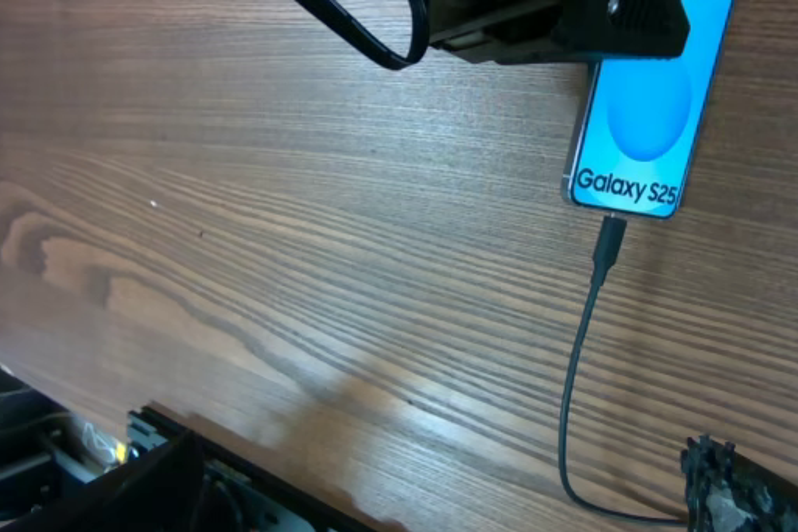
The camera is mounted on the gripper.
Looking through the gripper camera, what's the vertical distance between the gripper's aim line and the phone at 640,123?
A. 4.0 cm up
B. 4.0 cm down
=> A.
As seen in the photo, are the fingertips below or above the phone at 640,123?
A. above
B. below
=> B.
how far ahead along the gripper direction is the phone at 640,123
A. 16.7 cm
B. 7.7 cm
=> A.
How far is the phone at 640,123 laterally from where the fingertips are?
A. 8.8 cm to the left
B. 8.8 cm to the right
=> B.
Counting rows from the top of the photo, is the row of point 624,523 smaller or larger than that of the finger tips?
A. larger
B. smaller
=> A.
